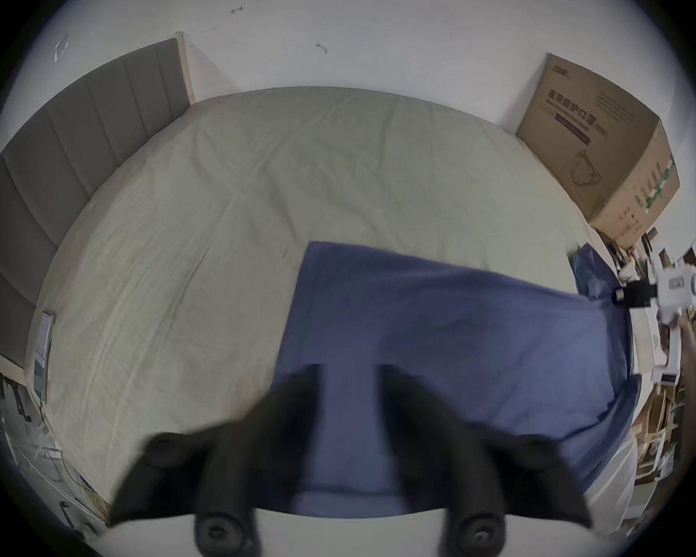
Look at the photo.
**Question:** Quick sanity check: the surface at x=253, y=187 more than 20 inches out from the camera? (Y/N)
**Answer:** N.

**Question:** Report the depth value at the surface at x=398, y=237. Answer in inches.
**Answer:** ~9.7 inches.

**Question:** am i right that the surface at x=532, y=322 is further from camera than the surface at x=362, y=399
(Y/N)
**Answer:** Y.

**Question:** Which of the surface at x=178, y=363 or the surface at x=329, y=123 is the shorter distance from the camera?
**Answer:** The surface at x=178, y=363.

**Question:** Range to the surface at x=418, y=373 (inches)?
**Answer:** ~6.8 inches.

**Question:** How far would I have to move to get from the surface at x=418, y=373 to the surface at x=178, y=363 in a straight line (inches)?
**Answer:** ~8.7 inches.

